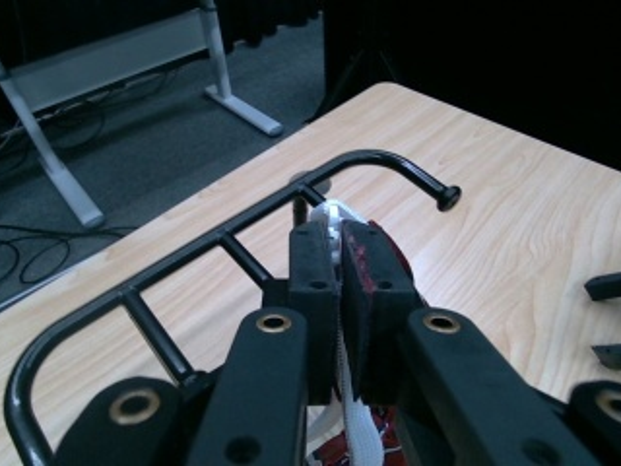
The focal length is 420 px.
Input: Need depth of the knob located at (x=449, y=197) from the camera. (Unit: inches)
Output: 7.5 inches
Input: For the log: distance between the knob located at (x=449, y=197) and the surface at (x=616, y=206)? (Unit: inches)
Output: 14.2 inches
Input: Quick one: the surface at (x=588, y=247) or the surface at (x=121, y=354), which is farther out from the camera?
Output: the surface at (x=588, y=247)
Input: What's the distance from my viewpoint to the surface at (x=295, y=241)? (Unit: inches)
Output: 4.0 inches
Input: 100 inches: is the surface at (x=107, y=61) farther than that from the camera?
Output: no
